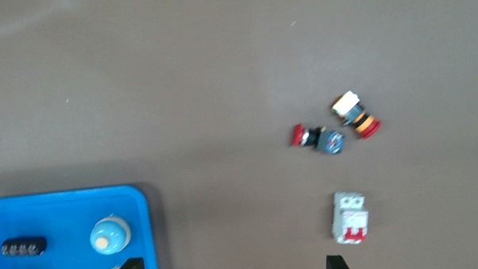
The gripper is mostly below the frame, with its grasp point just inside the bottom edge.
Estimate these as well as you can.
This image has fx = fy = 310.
the bells or the white circuit breaker nearest fingertips = white circuit breaker
the tray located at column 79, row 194 approach depth from the gripper tips (centimetres) = 34.5
lateral correction for the tray = left
